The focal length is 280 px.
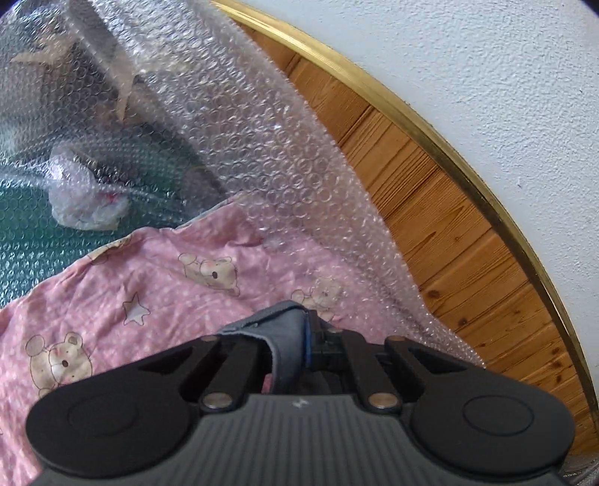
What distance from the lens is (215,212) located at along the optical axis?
27.7cm

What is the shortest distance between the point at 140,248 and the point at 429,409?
0.273m

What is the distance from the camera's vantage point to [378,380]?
6.7 centimetres

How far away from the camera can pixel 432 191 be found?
0.860 ft

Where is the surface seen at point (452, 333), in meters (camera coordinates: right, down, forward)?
(0.174, 0.092, 0.277)

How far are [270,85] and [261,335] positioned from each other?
6.58 inches

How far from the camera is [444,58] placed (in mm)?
196

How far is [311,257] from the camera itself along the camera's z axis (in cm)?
32.2

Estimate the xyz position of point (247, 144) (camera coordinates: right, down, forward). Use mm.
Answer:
(-39, -79, 189)

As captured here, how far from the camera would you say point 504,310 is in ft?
0.925

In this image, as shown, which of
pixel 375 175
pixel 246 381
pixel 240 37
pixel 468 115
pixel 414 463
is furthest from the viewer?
pixel 375 175

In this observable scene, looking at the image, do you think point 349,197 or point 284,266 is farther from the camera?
point 284,266

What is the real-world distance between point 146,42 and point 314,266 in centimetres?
28.6

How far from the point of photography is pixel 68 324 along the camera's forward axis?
6.48 inches

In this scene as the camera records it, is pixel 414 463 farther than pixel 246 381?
No

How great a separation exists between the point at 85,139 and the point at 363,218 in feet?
0.992

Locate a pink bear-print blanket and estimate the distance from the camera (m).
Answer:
[157,284], 0.235 m

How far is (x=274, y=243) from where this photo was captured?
316 millimetres

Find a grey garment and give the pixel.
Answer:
[279,334]
